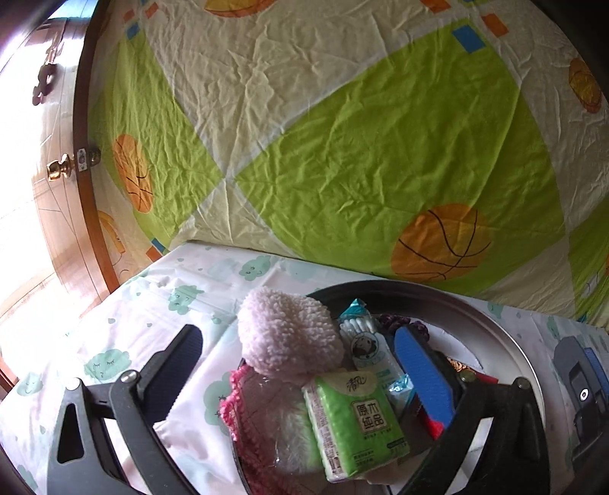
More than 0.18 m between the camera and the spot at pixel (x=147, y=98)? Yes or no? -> yes
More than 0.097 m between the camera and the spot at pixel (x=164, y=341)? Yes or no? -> yes
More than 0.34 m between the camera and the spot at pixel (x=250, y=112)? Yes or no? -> no
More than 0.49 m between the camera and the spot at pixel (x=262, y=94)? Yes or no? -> no
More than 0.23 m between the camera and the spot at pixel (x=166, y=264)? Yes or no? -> yes
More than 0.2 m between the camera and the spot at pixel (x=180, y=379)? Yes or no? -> no
